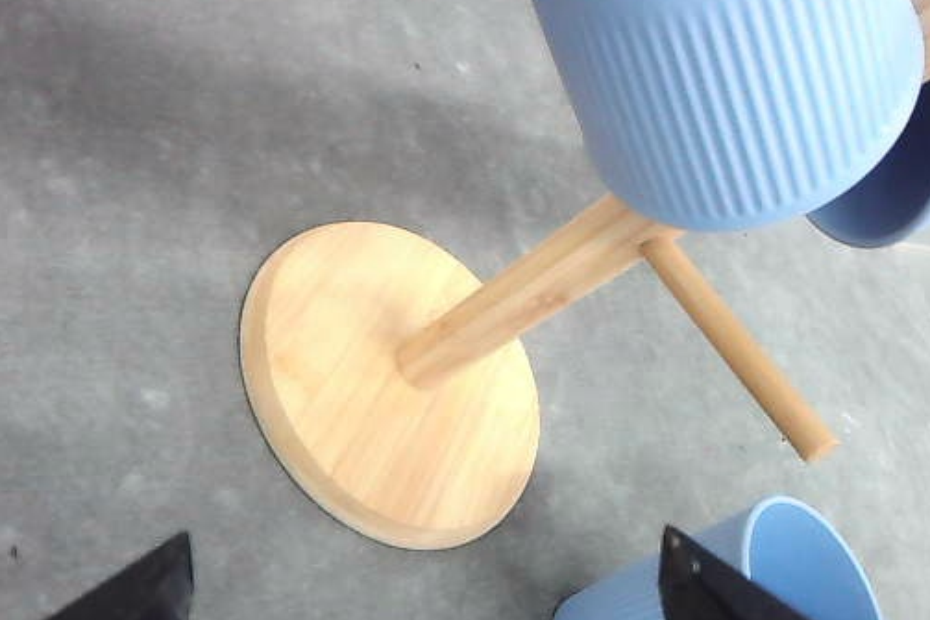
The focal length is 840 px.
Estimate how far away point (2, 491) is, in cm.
25.8
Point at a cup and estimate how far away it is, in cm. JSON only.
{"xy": [736, 52], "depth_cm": 17.2}
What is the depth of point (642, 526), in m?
0.433
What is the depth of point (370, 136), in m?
0.436
